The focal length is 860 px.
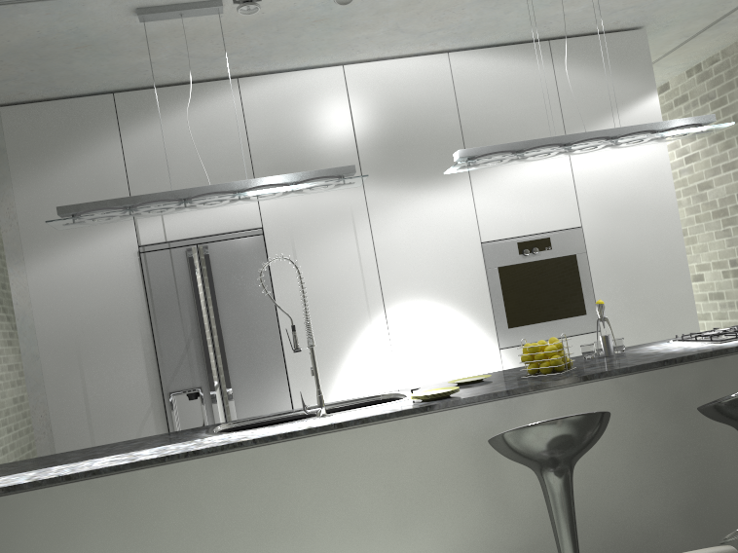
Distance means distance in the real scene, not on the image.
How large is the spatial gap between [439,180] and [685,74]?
3167mm

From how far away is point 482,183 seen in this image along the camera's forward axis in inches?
221

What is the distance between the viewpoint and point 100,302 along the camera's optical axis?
521cm

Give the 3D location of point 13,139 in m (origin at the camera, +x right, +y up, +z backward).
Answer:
(-2.13, 0.82, -5.20)

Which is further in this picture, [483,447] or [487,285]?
[487,285]

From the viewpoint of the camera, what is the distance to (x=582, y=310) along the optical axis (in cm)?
566

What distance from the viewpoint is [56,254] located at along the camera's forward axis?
519cm

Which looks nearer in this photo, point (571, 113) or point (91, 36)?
point (91, 36)

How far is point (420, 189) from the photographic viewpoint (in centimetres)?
556

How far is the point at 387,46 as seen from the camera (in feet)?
17.6

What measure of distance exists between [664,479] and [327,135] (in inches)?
116

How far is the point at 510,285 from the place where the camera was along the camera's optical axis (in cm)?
560

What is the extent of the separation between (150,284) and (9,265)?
0.83 meters

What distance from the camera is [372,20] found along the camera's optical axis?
4853mm

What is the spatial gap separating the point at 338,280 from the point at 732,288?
12.3ft

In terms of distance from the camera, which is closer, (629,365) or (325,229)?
(629,365)

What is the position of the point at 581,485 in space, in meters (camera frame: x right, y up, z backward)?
(0.90, -0.88, -3.62)

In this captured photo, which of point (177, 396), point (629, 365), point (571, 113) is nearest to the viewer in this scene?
point (629, 365)

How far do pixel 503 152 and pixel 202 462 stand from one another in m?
2.09

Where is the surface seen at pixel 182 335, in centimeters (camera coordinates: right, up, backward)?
(-113, -36, -523)

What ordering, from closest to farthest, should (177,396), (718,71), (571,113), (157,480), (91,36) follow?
(157,480) → (91,36) → (177,396) → (571,113) → (718,71)

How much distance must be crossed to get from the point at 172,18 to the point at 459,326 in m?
2.55

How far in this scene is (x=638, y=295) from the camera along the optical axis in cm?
574
